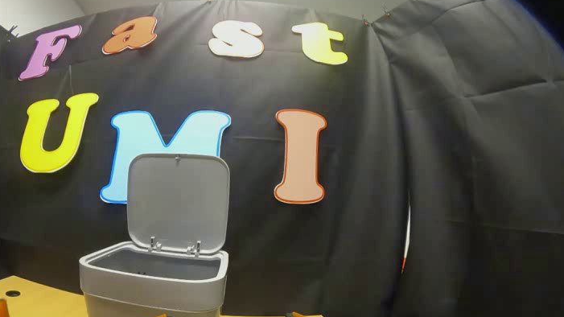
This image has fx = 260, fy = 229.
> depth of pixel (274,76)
Pixel (274,76) sits about 0.771 m away.
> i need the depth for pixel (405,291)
0.609 m, roughly.
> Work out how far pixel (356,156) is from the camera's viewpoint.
Roughly 0.781 m from the viewpoint.
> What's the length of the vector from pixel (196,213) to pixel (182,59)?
Roughly 0.592 m in a straight line.
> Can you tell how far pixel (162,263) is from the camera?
That's 0.398 m.
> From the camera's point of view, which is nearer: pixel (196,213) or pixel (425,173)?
Pixel (196,213) is nearer.
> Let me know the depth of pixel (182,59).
Pixel (182,59) sits about 0.730 m away.
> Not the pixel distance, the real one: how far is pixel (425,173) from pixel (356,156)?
I'd say 0.225 m.
